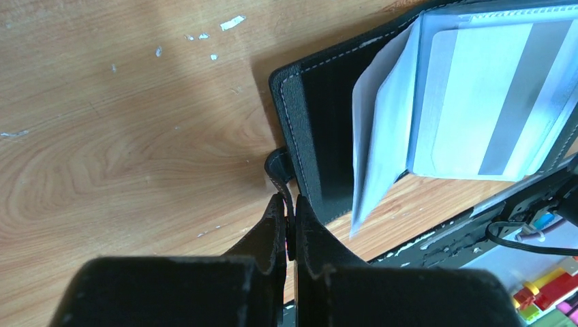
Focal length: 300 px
(1) how far ahead of the gripper tips is the black card holder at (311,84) along its axis
Roughly is fine.
Solution: 22 millimetres
(2) What's the left-right separation from the fingertips to the black card holder? Roughly is fine.
Solution: right: 9 millimetres
